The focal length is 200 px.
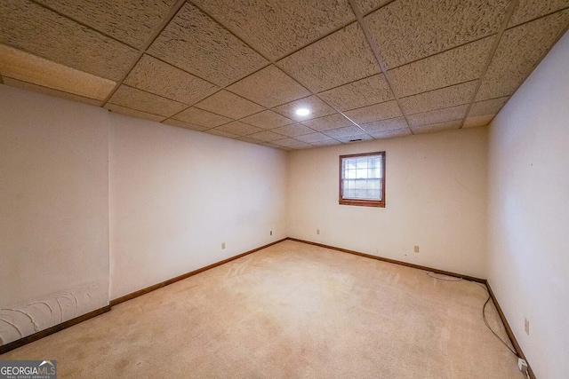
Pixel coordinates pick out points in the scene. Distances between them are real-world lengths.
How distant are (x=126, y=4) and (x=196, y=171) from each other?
8.42 feet

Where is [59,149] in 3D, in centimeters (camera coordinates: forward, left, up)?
(205, 229, 41)

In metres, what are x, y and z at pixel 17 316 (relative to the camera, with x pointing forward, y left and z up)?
(1.85, 2.44, -1.16)

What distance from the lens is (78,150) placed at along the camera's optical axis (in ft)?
7.10

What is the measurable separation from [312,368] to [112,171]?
9.81 ft

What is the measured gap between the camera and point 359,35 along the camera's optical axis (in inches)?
46.1

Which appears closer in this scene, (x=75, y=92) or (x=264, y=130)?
(x=75, y=92)

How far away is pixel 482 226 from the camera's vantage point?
301 cm

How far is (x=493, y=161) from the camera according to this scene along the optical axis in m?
2.60

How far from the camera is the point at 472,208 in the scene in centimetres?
307

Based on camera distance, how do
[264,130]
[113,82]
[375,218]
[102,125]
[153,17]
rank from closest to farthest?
[153,17], [113,82], [102,125], [264,130], [375,218]

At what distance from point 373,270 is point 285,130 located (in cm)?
277

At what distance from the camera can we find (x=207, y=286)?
2930 millimetres

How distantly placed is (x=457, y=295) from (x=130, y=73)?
4316 millimetres

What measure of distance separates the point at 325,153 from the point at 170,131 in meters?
3.10

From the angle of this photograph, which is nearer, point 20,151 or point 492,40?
point 492,40

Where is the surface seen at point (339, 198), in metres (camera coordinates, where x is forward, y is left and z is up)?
(4.47, -1.21, -0.20)

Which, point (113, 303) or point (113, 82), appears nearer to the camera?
point (113, 82)

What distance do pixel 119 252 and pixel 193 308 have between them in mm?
1179

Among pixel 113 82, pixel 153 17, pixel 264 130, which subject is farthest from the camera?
pixel 264 130

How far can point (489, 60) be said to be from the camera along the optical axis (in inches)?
54.7

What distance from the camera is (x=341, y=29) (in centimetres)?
112

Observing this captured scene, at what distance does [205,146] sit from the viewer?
3479 mm
